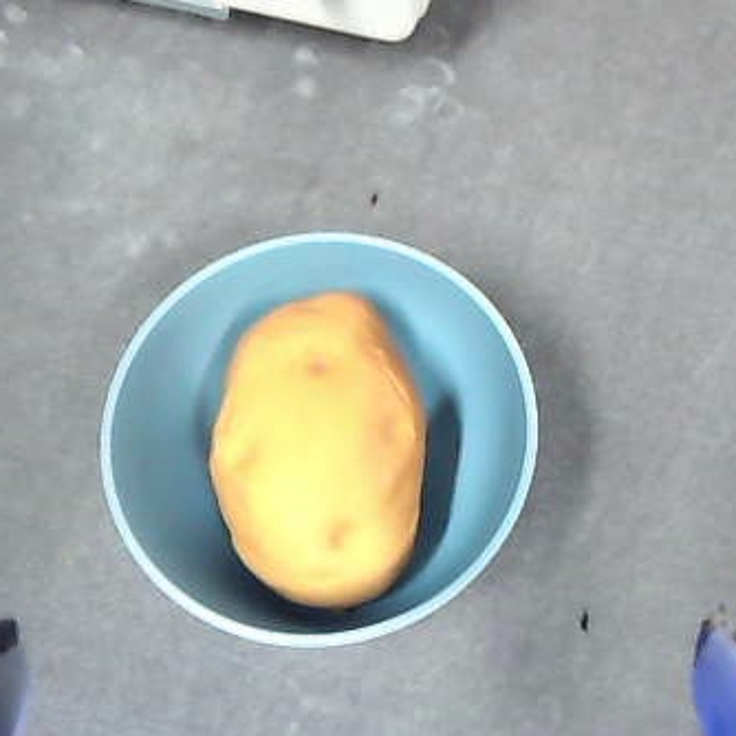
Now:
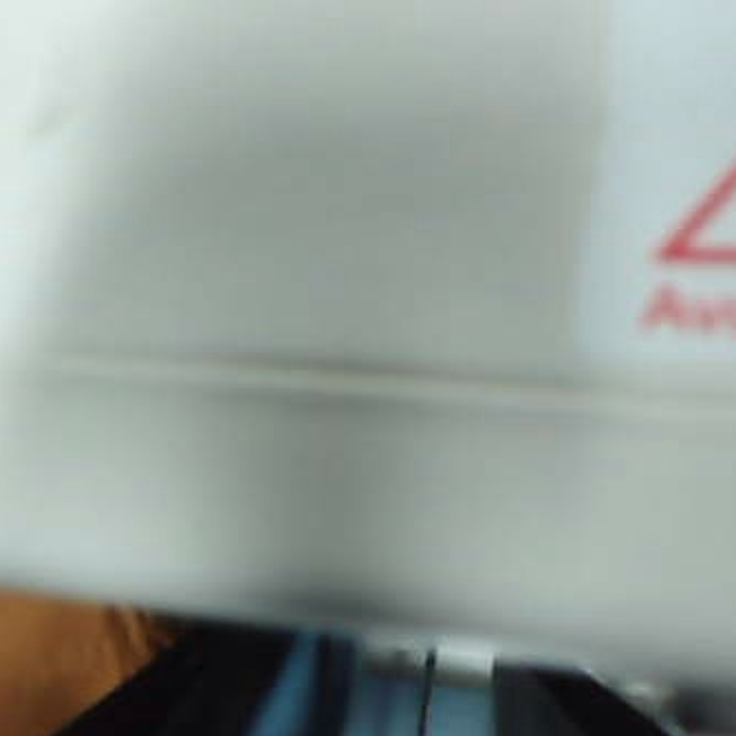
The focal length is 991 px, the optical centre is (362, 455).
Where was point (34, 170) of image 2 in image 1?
out of view
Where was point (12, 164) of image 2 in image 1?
out of view
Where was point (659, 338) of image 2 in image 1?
out of view
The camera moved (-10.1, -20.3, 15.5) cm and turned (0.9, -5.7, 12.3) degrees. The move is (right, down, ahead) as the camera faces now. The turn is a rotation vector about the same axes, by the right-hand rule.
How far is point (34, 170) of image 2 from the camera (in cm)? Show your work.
In image 1: out of view, so can't triangulate
Depth ≈ 7.0 cm
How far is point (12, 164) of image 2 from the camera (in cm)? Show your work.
In image 1: out of view, so can't triangulate
Depth ≈ 7.0 cm
